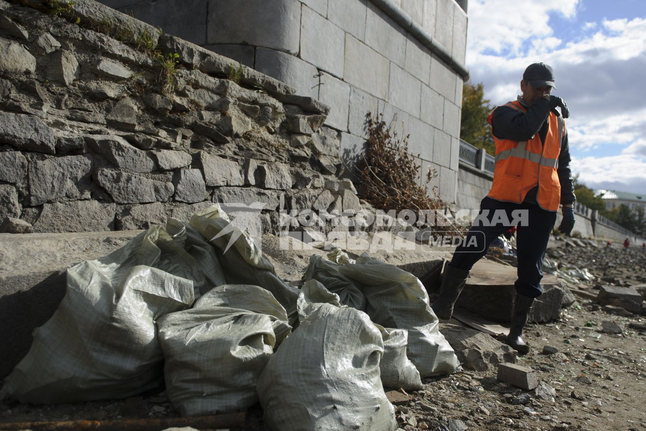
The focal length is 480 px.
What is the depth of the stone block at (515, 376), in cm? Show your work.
Endpoints: (497, 370), (538, 381)
Real span ≈ 21.5 cm
Apparent span = √((538 − 497)² + (381 − 370)²) = 42 px
Depth = focal length × real span ÷ apparent span = 480 × 21.5 ÷ 42 = 245.7 cm
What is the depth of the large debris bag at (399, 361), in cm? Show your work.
Endpoints: (398, 328), (405, 390)
Real span ≈ 27.1 cm
Apparent span = √((405 − 398)² + (390 − 328)²) = 62 px
Depth = focal length × real span ÷ apparent span = 480 × 27.1 ÷ 62 = 209.8 cm
